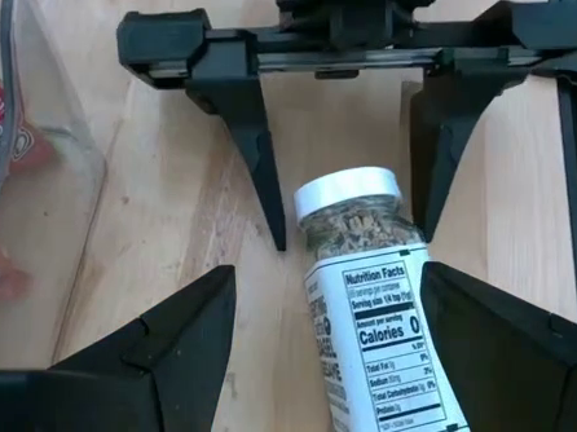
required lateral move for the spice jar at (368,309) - right
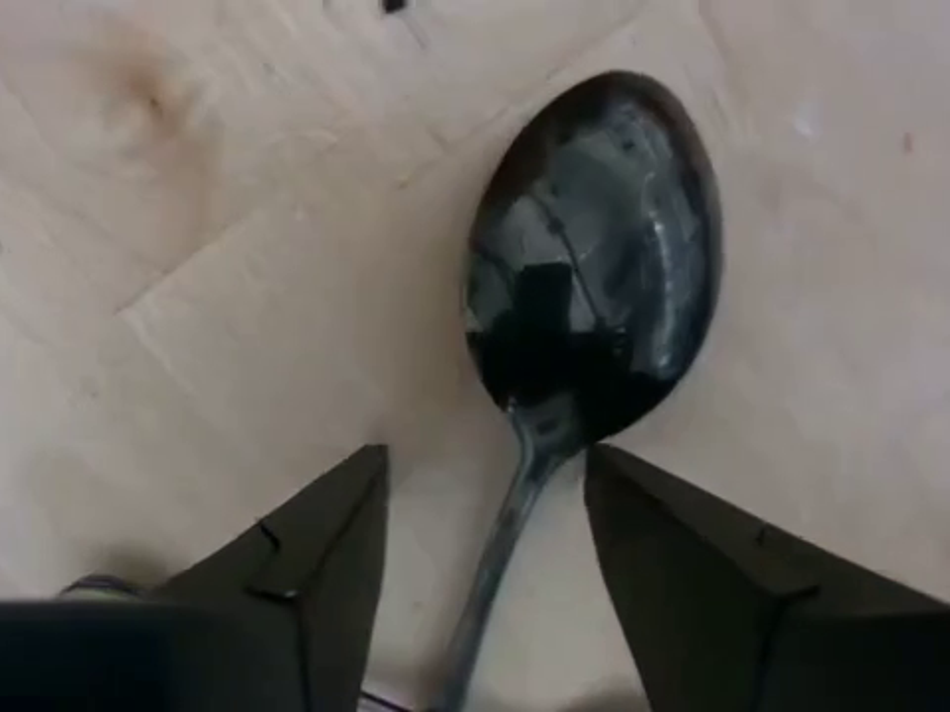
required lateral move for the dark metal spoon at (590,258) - right
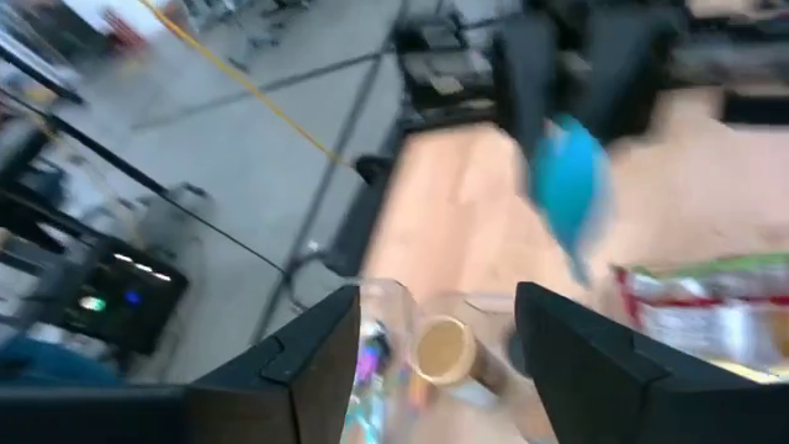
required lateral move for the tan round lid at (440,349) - right
